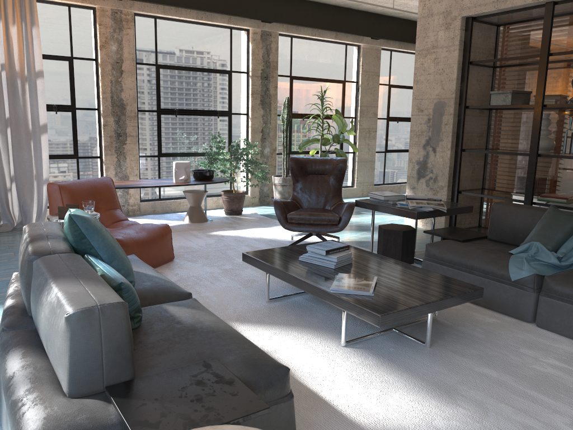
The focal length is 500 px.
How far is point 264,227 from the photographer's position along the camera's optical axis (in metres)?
6.24

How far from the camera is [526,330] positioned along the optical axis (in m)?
3.26

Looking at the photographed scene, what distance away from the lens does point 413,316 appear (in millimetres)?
2766

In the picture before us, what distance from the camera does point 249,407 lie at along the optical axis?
1618mm

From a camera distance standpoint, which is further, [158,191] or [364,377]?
[158,191]

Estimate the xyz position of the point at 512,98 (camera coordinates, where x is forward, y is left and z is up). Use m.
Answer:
(5.43, -2.47, 1.28)

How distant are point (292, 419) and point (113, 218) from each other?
10.5 feet

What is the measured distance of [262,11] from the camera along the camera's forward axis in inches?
287

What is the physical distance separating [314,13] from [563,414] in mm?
6923

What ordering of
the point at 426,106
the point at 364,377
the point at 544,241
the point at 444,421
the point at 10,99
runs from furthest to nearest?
the point at 426,106, the point at 10,99, the point at 544,241, the point at 364,377, the point at 444,421

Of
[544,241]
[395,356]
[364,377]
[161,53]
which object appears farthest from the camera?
[161,53]

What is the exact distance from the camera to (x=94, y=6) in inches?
246

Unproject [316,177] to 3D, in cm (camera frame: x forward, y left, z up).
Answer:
(557, -34, 42)

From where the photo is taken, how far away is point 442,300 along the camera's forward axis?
9.48 ft

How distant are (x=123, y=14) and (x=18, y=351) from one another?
5.51 m

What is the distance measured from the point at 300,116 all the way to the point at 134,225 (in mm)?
4443

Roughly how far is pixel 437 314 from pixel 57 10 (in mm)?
5658

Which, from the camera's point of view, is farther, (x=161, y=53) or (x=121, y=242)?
(x=161, y=53)

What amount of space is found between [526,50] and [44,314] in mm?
5939

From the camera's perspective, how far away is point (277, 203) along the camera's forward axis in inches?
194

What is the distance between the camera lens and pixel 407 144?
9.85m

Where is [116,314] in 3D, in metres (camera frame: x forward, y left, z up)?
(1.71, 0.59, -0.34)

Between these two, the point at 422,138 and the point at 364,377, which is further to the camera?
the point at 422,138
